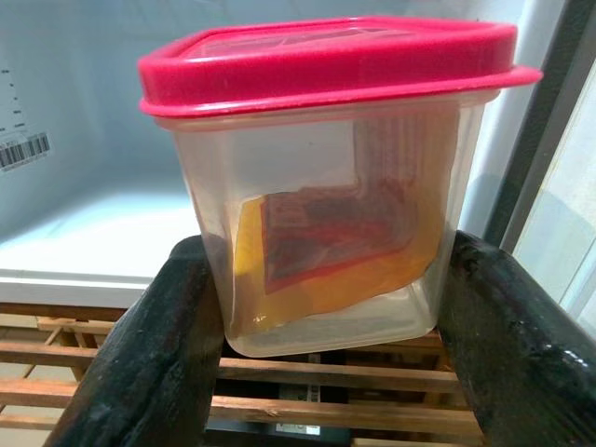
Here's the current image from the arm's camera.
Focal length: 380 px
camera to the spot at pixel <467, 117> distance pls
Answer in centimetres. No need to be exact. Approx. 7 centimetres
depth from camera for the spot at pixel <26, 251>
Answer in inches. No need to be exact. Approx. 12 inches
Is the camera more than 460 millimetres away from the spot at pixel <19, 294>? No
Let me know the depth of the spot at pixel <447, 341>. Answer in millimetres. Approx. 85 millimetres
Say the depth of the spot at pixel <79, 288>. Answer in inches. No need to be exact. Approx. 10 inches
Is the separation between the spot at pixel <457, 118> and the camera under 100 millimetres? Yes
